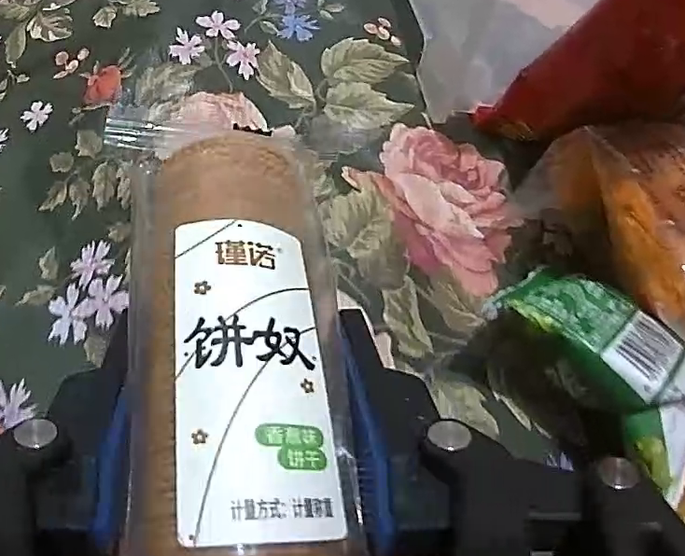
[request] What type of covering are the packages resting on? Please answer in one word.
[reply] Tablecloth
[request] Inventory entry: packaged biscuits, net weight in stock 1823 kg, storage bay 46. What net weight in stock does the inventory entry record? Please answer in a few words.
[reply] 1823 kg
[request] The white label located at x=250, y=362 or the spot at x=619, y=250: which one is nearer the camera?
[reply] It looks like the white label located at x=250, y=362 is nearer.
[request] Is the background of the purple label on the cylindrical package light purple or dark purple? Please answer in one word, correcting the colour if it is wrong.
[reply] White
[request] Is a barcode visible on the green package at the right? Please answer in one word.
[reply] Yes
